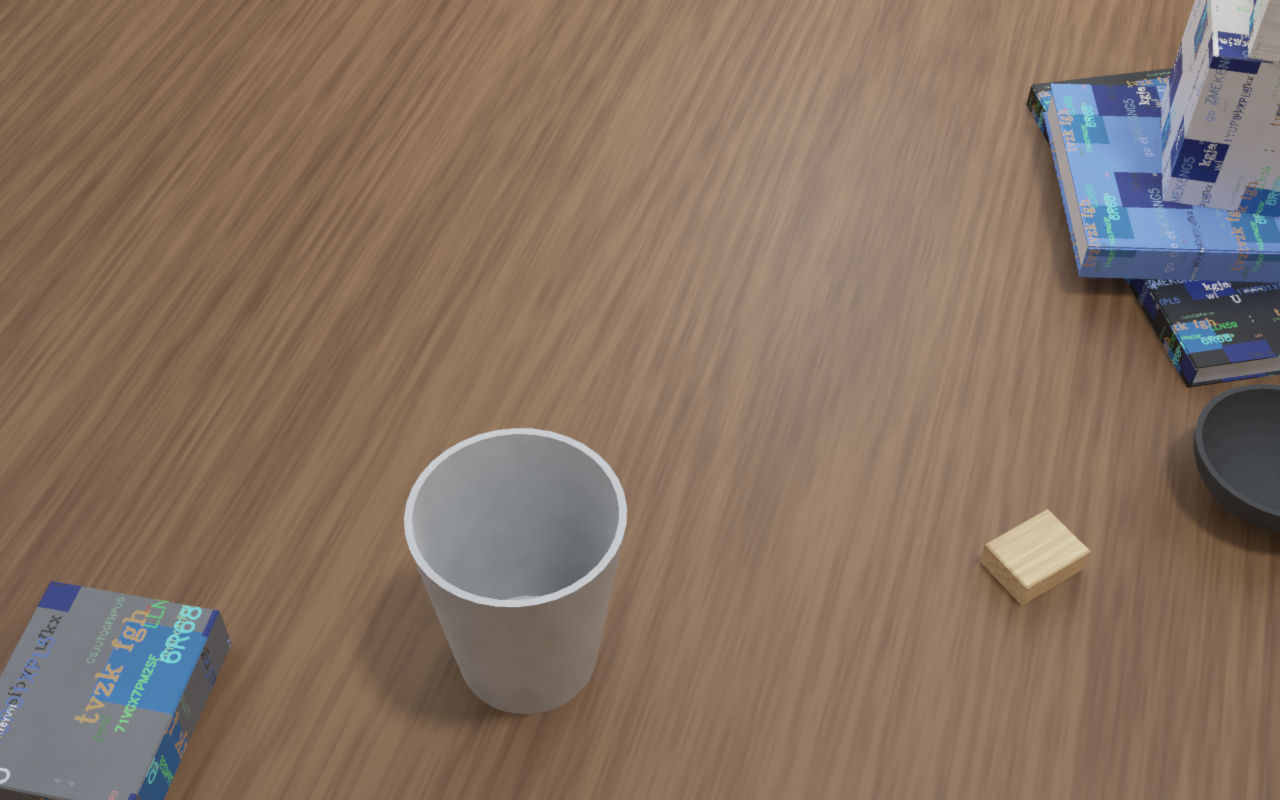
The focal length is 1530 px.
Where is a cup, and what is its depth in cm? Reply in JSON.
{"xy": [519, 547], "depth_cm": 66.7}
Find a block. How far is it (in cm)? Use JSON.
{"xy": [1034, 556], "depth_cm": 69.2}
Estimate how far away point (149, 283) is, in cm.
82.2
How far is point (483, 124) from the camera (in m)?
0.913
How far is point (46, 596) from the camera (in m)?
0.657
